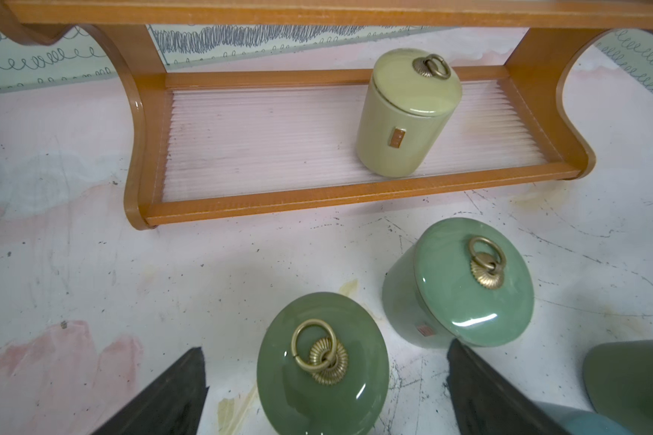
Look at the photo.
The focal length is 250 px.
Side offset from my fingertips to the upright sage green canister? left: 3mm
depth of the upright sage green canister 129mm
